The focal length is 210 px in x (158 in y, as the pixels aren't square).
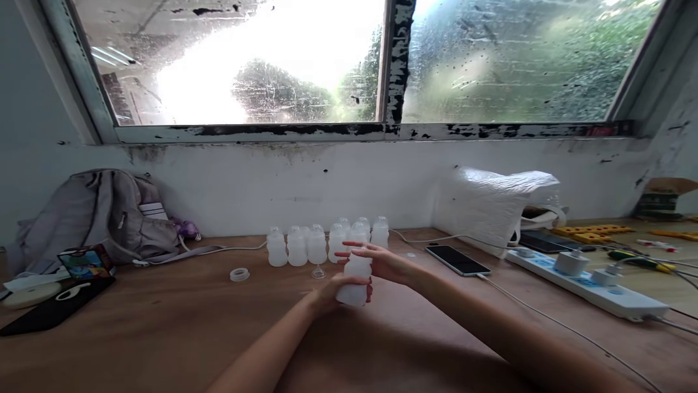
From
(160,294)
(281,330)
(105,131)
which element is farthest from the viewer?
(105,131)

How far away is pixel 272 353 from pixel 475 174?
772 mm

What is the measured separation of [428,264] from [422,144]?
0.496 metres

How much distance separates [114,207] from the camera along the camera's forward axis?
19.95 inches

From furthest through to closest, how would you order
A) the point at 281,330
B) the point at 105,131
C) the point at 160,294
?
the point at 105,131 > the point at 160,294 > the point at 281,330

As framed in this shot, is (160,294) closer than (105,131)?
Yes

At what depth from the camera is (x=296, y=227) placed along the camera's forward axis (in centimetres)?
49.7

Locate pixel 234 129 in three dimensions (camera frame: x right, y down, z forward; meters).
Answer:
(-0.370, -0.284, 0.650)

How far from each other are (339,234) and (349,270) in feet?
0.574

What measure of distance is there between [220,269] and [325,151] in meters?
0.547

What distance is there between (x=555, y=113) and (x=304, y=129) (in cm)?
93.3

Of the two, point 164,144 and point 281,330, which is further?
point 164,144

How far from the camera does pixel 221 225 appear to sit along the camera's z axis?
27.67 inches

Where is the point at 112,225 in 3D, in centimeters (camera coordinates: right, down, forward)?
(-68.1, 10.6, 49.7)

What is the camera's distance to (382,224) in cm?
59.6

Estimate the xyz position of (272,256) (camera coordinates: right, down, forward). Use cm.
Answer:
(-19.9, 20.5, 50.0)

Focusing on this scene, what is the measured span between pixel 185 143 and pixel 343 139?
1.632ft

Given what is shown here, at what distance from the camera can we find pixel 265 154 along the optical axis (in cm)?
64.9

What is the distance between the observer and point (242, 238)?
0.683 meters

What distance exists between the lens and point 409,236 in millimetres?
763

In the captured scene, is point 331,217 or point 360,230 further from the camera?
point 331,217

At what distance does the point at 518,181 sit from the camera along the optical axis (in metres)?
0.587

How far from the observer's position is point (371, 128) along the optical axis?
29.14 inches
